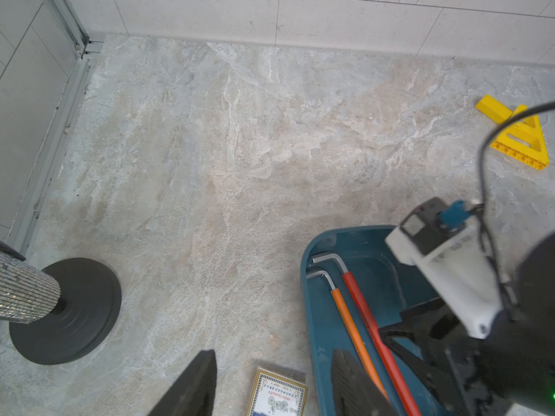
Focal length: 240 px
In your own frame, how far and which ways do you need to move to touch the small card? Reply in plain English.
The three-part move needed to put the fingertips on the small card is 0.2 centimetres to the right, 18.2 centimetres down and 8.6 centimetres forward.
